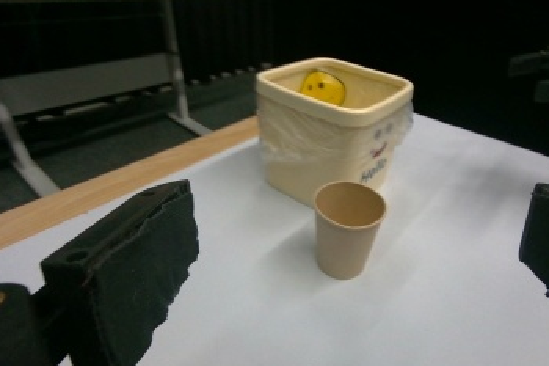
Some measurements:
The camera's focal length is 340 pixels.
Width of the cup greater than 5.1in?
No.
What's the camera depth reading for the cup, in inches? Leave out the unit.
12.0
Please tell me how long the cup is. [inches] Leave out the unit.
3.9
